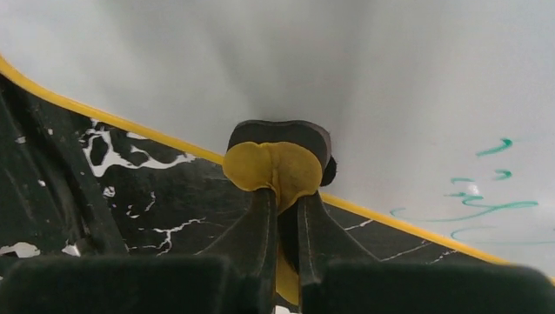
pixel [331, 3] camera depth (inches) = 6.6
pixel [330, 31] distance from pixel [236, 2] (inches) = 1.8
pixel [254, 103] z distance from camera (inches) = 7.5
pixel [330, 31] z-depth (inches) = 6.8
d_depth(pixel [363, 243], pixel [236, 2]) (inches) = 2.0
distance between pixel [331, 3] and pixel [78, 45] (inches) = 4.9
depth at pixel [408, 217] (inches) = 8.4
